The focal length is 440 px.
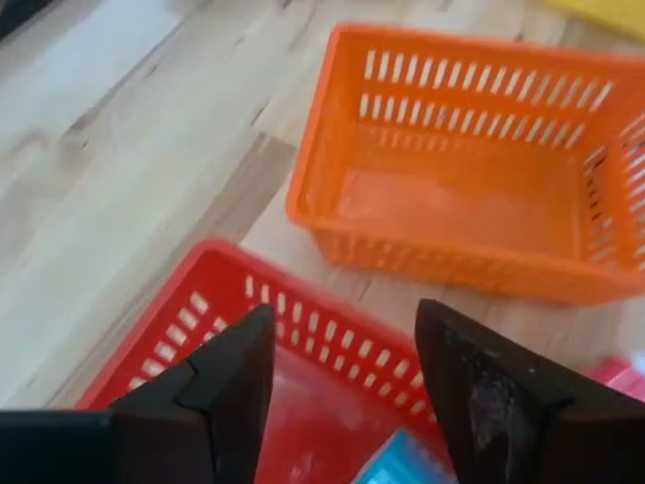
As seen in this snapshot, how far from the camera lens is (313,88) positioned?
0.270 meters

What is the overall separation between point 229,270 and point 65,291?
10.5 cm

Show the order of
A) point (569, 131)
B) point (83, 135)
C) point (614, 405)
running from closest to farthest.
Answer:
point (614, 405) < point (569, 131) < point (83, 135)

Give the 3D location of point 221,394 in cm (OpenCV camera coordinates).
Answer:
(-1.4, 2.2, 6.1)

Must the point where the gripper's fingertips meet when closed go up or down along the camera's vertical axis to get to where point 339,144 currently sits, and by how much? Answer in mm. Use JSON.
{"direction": "up", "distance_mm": 71}

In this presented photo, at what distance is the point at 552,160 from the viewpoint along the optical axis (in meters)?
0.240

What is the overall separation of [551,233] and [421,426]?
121 millimetres

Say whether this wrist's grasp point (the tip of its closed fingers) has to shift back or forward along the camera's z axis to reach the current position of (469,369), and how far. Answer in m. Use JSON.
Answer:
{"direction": "back", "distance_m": 0.031}

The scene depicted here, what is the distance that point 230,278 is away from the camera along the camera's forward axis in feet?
0.534

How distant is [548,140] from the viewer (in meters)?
0.231

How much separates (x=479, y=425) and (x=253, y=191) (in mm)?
182

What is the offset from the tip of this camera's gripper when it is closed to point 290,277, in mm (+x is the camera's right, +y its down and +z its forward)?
(-18, -8, 42)

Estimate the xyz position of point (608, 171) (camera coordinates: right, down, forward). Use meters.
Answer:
(0.136, -0.034, 0.210)

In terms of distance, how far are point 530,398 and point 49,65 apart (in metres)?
0.330

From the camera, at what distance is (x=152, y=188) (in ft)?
0.774

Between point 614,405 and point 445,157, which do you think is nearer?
point 614,405

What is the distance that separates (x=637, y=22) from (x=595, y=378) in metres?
0.253

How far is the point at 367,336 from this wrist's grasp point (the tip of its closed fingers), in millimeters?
43

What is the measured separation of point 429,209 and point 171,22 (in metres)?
0.219

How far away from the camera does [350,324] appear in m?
0.149

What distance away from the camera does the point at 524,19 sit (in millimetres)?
299

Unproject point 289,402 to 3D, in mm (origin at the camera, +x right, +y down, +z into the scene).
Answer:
(-14, 69, 185)

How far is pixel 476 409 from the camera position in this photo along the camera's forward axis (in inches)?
3.03

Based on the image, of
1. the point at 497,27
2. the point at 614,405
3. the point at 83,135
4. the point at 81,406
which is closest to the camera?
the point at 614,405

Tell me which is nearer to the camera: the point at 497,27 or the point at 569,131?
the point at 569,131

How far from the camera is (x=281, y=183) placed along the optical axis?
0.238m

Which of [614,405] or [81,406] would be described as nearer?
[614,405]
